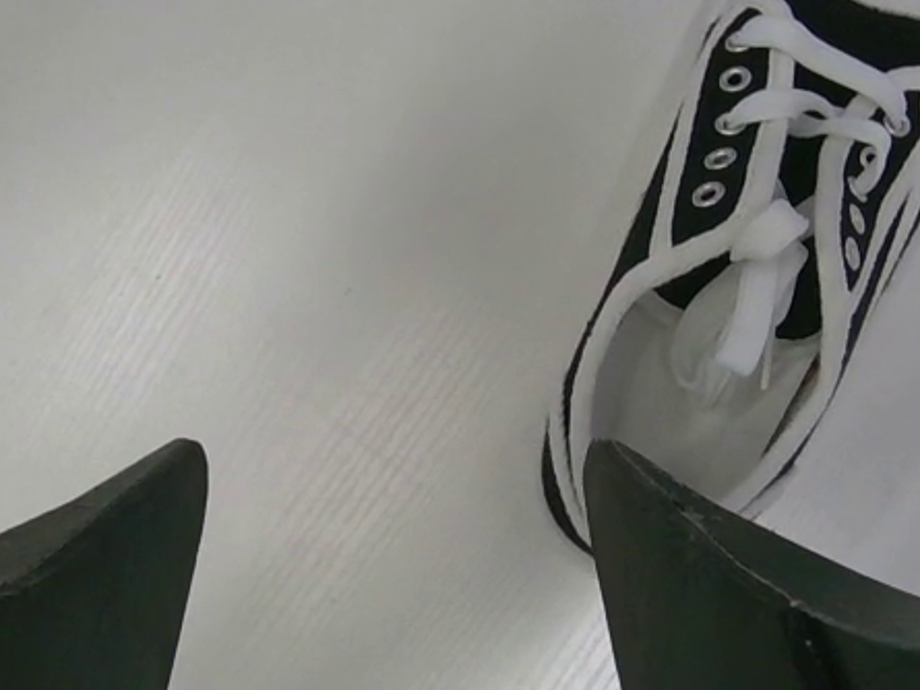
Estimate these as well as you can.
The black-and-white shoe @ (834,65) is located 18.4 cm from the end effector's fingertips.
